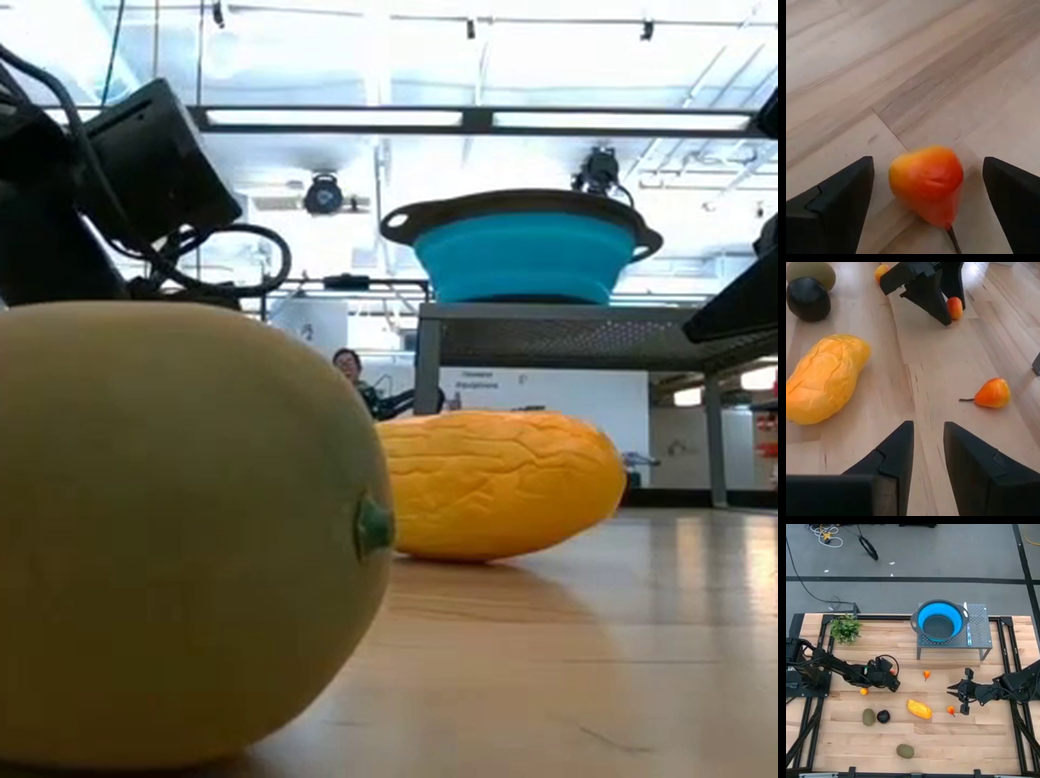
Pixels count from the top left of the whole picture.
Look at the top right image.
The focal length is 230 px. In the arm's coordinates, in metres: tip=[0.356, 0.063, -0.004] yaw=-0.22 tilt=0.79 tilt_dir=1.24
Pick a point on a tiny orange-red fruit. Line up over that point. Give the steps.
Tiny orange-red fruit: pixel (927, 184)
Going straight down, the gripper lands at: (930, 169)
Gap right in the image: about -0.006 m
Gap up in the image: about -0.011 m
Image right, in the arm's axes = (cos(yaw), sin(yaw)) = (cos(-0.22), sin(-0.22)) = (0.976, -0.218)
Image up, in the arm's axes = (-sin(yaw), cos(yaw)) = (0.218, 0.976)
Move = gap right * image right + gap up * image up = -0.006 * (0.976, -0.218) + (-0.011) * (0.218, 0.976) = (-0.008, -0.009) m
Target = tip + move = (0.356, 0.063) + (-0.008, -0.009) = (0.348, 0.054) m
Distance to move = sqrt((-0.008)^2 + (-0.009)^2) = 0.012 m
Lined up to begin with (within 0.02 m)? 0.012 < 0.02, so yes
